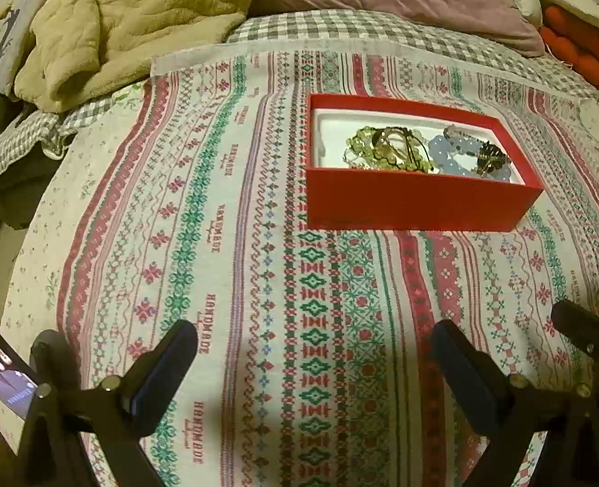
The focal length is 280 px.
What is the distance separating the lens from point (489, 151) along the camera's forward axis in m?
0.169

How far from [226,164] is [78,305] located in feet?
0.610

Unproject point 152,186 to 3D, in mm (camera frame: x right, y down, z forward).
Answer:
(-141, -54, 235)

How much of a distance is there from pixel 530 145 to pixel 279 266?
0.334 m

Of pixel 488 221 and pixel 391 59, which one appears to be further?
pixel 391 59

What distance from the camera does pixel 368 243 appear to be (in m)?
0.187

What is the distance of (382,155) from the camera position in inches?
6.95

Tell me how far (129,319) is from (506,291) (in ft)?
0.901

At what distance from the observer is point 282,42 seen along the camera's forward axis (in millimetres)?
312

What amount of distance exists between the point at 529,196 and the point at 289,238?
7.18 inches

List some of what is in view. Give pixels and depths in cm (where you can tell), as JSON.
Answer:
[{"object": "beige blanket", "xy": [121, 19]}, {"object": "red box", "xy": [413, 206], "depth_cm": 17.1}, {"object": "yellow-green bead bracelet", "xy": [386, 150]}, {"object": "pale blue bead bracelet", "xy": [448, 159]}]

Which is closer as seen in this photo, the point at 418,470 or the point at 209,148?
the point at 418,470

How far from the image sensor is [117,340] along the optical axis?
0.530 feet

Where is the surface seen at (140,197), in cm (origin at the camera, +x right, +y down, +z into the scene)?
(-15.4, -4.4, 23.6)

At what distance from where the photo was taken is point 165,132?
29.6 centimetres

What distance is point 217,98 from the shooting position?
318 mm

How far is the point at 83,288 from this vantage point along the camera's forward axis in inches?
7.60
